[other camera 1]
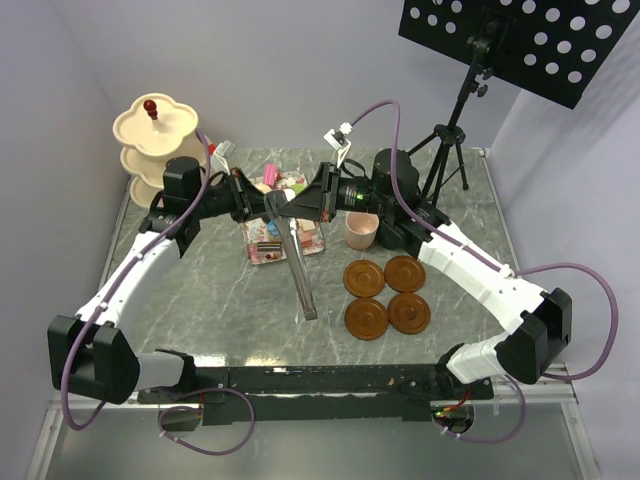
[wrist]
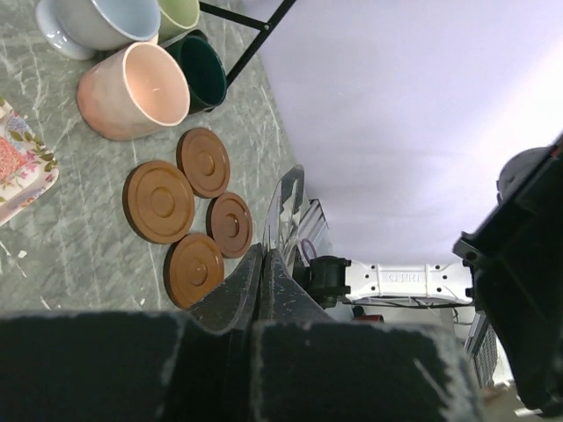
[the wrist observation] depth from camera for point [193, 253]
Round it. The camera is separated from point [193, 253] by 48 centimeters.
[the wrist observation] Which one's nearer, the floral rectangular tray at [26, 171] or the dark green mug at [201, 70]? In the depth comparison of the floral rectangular tray at [26, 171] and the dark green mug at [201, 70], the closer one is the floral rectangular tray.
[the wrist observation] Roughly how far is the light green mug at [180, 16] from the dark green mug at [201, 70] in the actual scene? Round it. The dark green mug at [201, 70] lies at a distance from the light green mug at [180, 16] of about 7 centimeters.
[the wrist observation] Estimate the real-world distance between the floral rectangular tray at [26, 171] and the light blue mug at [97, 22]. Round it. Measured in 3D, the distance from the floral rectangular tray at [26, 171] to the light blue mug at [97, 22] is 15 centimeters.
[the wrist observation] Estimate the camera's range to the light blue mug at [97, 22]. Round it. Along the camera's viewing axis, the light blue mug at [97, 22] is 32 centimeters out.
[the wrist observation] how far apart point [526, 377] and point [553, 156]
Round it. The distance from point [526, 377] to point [553, 156] is 11 centimeters.
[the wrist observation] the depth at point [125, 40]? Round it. The distance between the lens and point [125, 40] is 33 centimeters.
